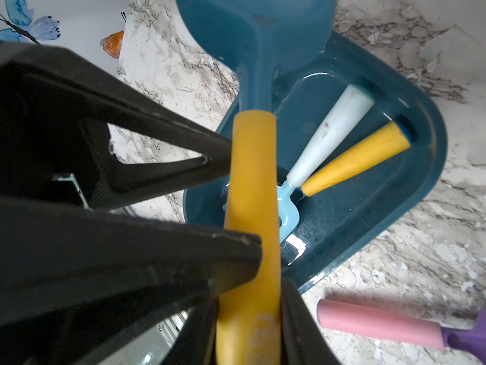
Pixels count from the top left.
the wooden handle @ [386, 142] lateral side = right
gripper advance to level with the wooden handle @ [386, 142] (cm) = 11.1
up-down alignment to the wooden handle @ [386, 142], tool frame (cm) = 2.6 up
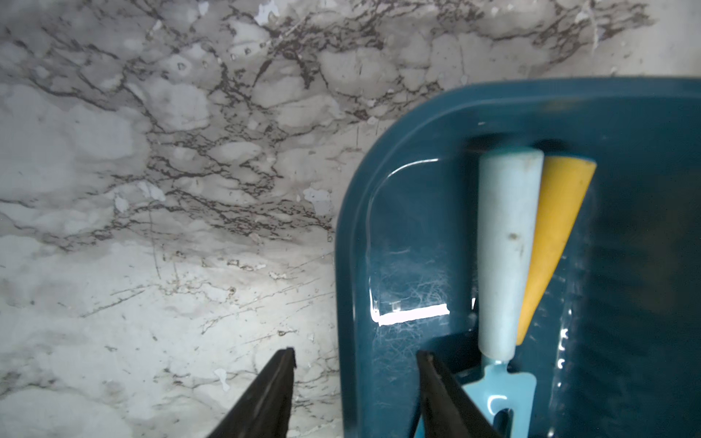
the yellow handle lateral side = right
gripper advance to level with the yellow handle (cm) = 5.6
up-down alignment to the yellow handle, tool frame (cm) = 5.5 up
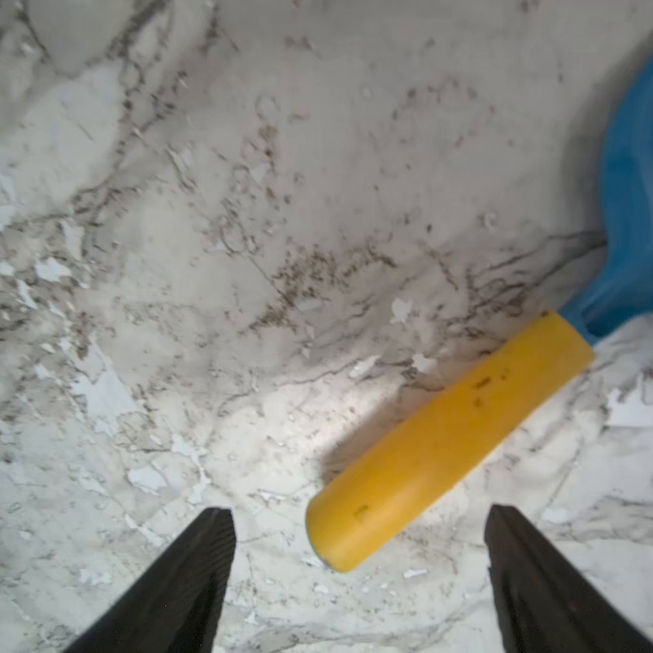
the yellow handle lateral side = right
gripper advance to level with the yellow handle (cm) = 1.6
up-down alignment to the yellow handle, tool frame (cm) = 1.0 up
